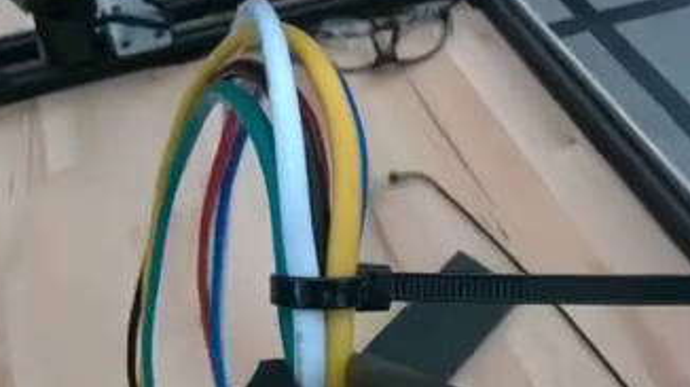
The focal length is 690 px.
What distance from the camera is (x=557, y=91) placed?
59.5 cm

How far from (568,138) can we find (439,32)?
15.7cm

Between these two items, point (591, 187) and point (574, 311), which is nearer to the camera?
point (574, 311)

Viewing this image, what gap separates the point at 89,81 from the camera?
594 mm

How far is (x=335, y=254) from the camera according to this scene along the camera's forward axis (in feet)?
0.334

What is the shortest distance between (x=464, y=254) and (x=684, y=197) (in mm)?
156

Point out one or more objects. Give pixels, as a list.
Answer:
- cables [280,138]
- black zip tie [333,292]

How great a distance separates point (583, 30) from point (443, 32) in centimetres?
155.8

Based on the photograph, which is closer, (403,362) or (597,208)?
(403,362)

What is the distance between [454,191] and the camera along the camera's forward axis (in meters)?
0.526

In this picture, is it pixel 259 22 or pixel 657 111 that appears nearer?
pixel 259 22

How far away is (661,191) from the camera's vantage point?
0.515m

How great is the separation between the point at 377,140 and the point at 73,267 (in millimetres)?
255

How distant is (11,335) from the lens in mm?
427

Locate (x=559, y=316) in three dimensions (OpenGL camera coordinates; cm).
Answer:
(13.5, -8.0, -45.9)

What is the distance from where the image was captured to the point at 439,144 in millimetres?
557

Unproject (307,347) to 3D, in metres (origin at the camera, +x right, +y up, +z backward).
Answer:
(-0.005, -0.022, -0.096)

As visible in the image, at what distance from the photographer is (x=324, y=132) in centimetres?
11.1
